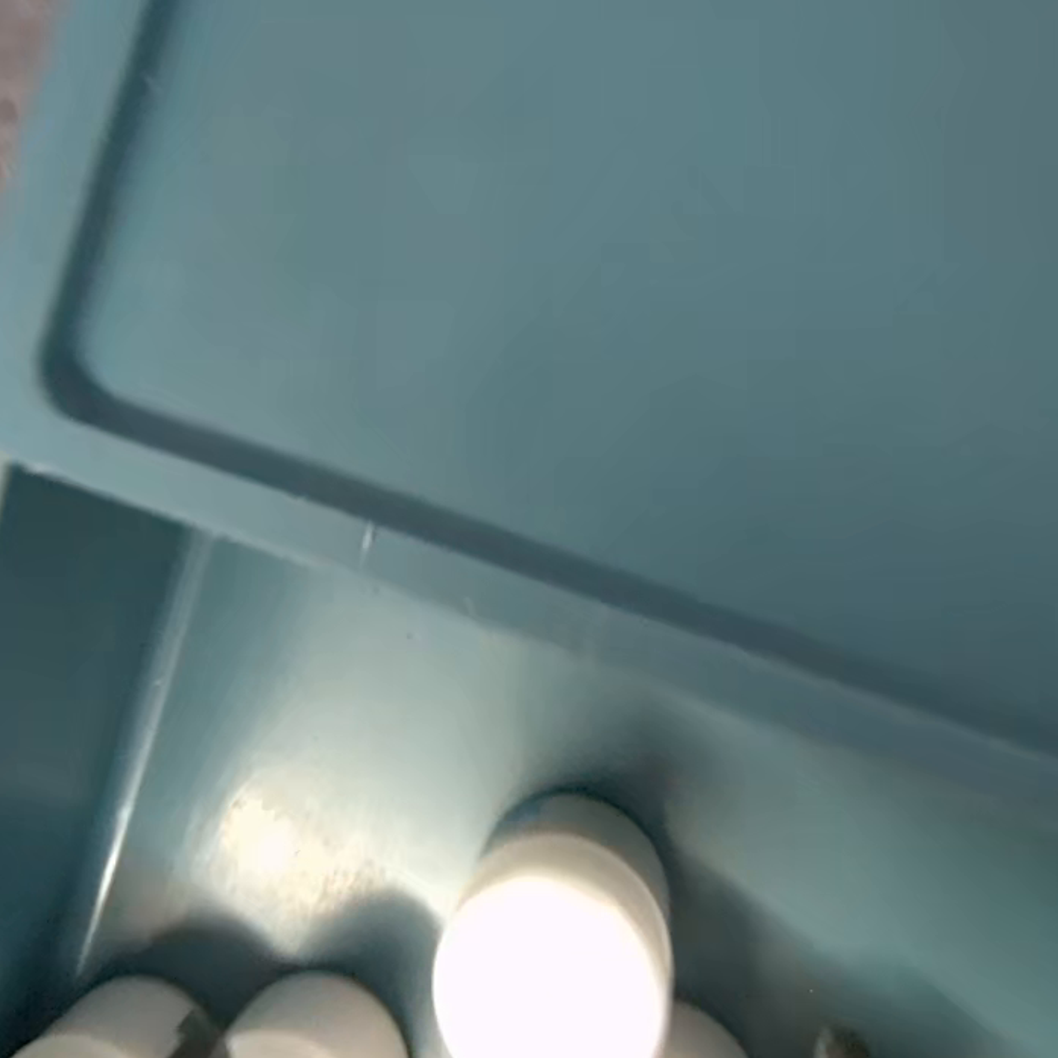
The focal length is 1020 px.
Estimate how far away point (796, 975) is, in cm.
17.0
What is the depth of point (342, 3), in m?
0.108
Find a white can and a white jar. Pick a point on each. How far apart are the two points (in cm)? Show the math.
White can: at (316, 1045), depth ≈ 16.1 cm
White jar: at (550, 955), depth ≈ 14.3 cm
Offset across the image ≈ 4.1 cm
Depth offset = 16.1 - 14.3 = 1.8 cm
Total distance = √(offset across the image² + depth offset²) = √(4.1² + 1.8²) = 4.5 cm
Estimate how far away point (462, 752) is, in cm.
17.6
